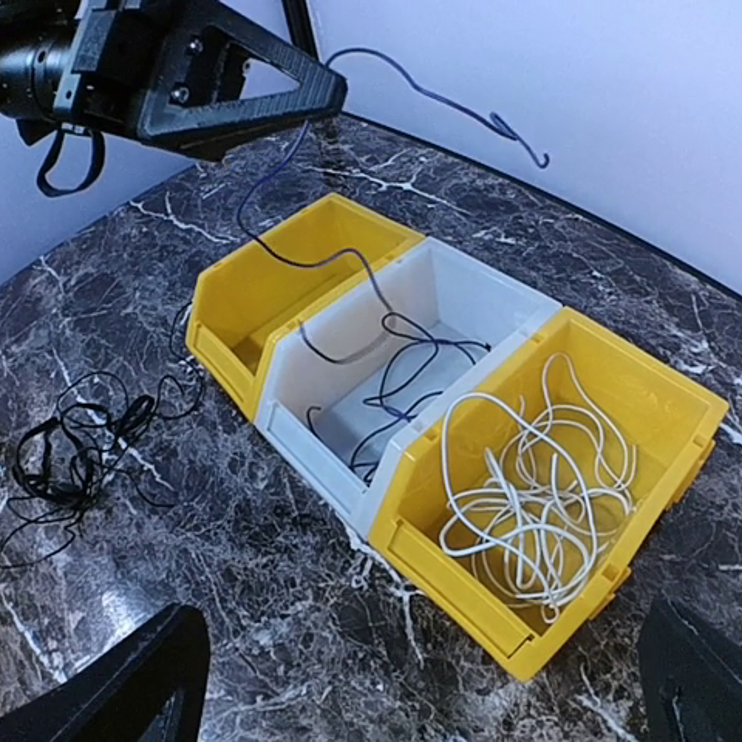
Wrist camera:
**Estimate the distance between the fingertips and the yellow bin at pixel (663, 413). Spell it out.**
Twenty-five centimetres

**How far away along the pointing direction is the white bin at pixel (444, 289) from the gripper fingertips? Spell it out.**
Thirty-two centimetres

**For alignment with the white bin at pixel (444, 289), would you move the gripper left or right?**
Right

